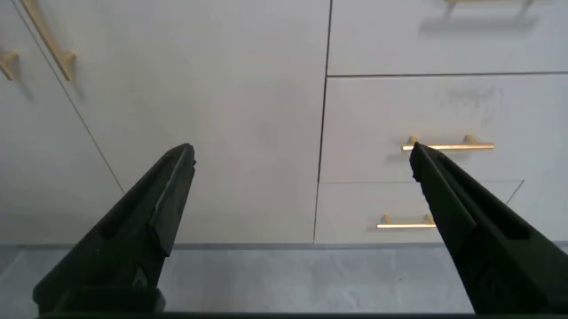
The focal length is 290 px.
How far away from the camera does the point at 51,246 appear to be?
823 mm

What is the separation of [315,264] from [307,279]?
0.146ft

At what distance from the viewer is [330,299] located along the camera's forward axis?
0.716 metres

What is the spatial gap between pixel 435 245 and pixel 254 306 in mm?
516

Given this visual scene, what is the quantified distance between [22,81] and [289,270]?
676 millimetres

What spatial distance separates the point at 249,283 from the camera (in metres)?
0.740

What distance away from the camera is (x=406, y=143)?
0.559 metres

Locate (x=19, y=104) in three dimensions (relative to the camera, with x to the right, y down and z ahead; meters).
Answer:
(-0.459, -0.095, 0.498)

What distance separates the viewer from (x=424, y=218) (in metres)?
0.752

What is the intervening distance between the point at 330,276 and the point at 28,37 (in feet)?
2.510

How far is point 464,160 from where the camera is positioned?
1.950 ft

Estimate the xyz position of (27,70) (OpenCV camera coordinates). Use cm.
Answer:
(-40.5, -14.0, 45.3)

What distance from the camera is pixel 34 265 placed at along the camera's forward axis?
0.789 meters

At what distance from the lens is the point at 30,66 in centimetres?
44.9

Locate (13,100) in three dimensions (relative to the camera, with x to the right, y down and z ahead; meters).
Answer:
(-0.464, -0.101, 0.494)

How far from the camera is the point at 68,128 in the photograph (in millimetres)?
536
